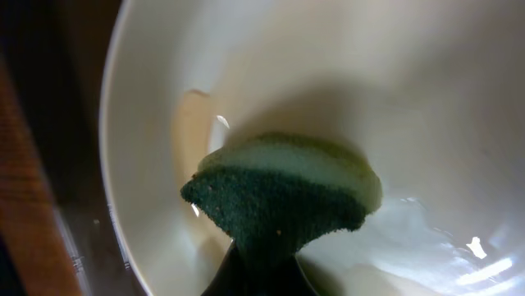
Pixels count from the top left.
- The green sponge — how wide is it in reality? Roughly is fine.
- approx. 5 centimeters
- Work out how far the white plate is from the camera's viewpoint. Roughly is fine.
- approx. 7 centimeters
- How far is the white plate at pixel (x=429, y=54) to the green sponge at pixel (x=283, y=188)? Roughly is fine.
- approx. 5 centimeters
